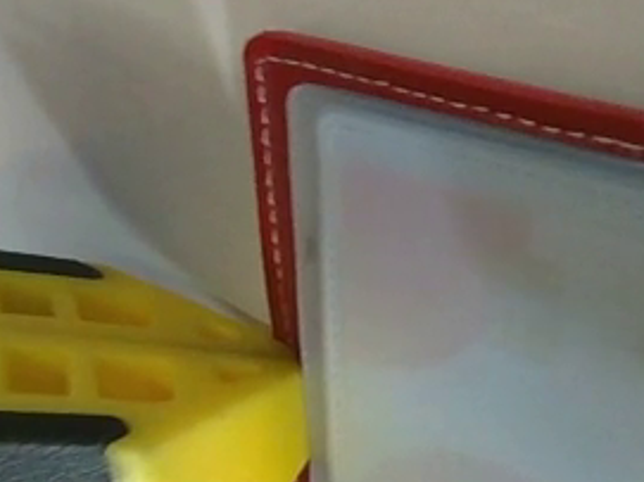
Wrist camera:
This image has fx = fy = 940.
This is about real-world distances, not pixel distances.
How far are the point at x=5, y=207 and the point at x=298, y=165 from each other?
About 10.4 cm.
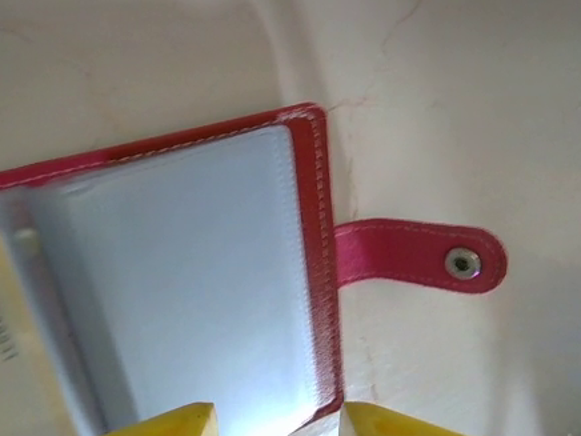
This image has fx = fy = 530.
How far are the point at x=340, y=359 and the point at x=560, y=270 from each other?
About 13.5 cm.
